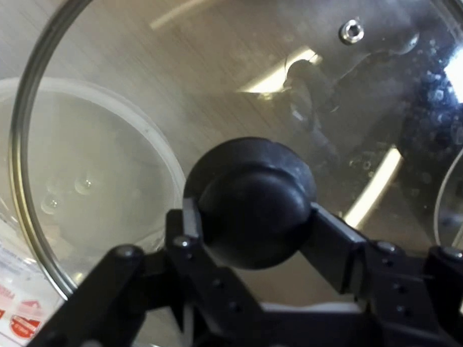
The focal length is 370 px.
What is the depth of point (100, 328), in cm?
8.8
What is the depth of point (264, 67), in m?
0.33
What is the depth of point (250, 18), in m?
0.31
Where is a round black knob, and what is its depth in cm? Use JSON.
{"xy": [255, 200], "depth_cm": 14.8}
